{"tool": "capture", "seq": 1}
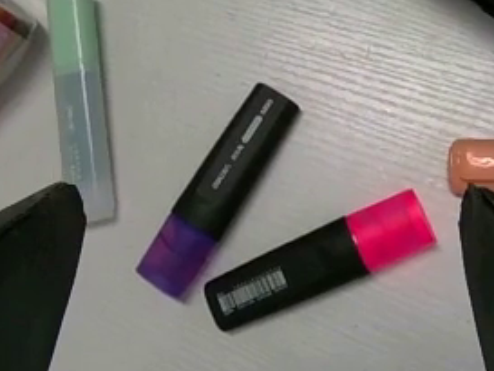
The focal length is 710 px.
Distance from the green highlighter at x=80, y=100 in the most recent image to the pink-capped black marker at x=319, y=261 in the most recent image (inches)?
5.5
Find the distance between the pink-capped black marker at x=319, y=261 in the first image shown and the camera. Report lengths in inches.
12.2
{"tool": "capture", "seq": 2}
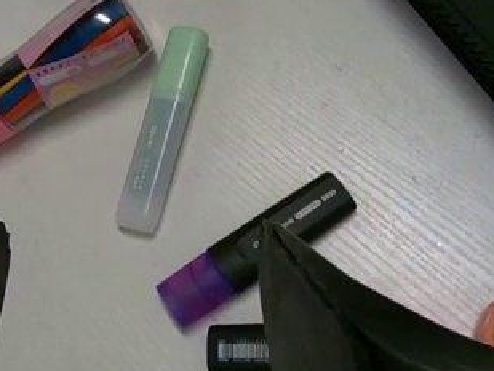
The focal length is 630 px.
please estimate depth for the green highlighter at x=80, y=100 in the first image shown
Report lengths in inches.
13.8
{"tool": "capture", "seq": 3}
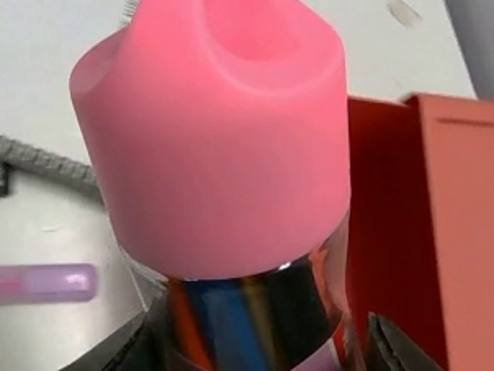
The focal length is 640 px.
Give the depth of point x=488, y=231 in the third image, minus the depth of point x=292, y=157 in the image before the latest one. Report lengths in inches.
-2.2
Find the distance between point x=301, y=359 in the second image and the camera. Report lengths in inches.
4.4
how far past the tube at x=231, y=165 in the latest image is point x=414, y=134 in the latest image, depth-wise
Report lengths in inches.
7.4
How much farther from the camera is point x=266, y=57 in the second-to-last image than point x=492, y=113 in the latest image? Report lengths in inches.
2.4
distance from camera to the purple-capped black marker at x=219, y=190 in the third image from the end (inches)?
12.8
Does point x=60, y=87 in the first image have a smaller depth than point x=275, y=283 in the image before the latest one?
nope
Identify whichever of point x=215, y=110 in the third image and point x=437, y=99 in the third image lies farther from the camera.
point x=437, y=99 in the third image
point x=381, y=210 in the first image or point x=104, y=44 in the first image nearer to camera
point x=381, y=210 in the first image
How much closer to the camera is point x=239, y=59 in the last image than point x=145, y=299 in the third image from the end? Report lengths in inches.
10.0
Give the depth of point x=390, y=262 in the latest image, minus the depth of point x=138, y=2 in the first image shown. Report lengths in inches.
-2.4
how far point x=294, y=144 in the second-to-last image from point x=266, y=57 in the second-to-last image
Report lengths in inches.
2.2
